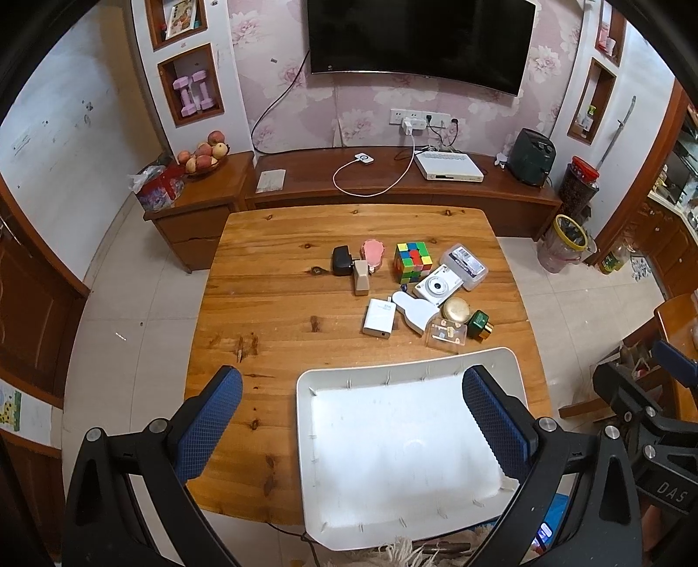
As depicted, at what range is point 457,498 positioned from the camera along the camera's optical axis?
0.284 meters

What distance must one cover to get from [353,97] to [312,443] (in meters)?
1.344

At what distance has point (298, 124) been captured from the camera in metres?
1.144

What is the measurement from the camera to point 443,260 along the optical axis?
1.621 ft

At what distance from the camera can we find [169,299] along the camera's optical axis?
1191mm

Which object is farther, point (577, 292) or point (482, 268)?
point (577, 292)

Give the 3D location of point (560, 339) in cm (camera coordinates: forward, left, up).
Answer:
(106.9, -110.1, -24.8)

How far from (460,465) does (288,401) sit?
0.281 meters

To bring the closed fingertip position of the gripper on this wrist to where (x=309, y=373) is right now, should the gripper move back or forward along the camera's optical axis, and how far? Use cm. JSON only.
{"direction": "forward", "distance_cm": 19.3}

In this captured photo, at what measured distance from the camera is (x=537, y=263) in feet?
4.359

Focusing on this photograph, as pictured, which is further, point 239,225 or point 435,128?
point 435,128

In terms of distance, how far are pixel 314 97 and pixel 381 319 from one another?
115.6cm

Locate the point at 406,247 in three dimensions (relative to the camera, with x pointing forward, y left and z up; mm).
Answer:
(465, -100, 78)

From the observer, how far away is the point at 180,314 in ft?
3.756

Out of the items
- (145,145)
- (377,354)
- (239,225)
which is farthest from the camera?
(145,145)

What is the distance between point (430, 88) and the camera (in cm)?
98.6

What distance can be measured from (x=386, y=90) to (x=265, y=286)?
3.718 ft

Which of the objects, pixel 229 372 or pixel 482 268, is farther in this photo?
pixel 482 268

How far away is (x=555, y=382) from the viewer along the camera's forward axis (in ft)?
3.141

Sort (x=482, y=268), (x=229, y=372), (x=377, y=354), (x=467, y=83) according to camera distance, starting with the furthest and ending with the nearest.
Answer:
(x=467, y=83)
(x=482, y=268)
(x=377, y=354)
(x=229, y=372)

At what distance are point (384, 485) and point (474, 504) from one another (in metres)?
0.145

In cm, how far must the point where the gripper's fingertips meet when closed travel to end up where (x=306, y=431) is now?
23.7

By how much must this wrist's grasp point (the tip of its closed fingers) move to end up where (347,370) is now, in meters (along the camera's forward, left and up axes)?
(0.206, 0.003, -0.067)

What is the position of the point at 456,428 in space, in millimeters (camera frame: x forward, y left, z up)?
(346, -161, -207)

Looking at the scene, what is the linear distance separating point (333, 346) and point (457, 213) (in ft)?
1.425

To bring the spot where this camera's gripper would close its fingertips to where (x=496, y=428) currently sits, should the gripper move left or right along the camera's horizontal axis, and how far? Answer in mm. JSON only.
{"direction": "right", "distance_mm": 52}

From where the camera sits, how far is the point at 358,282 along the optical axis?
17.63 inches
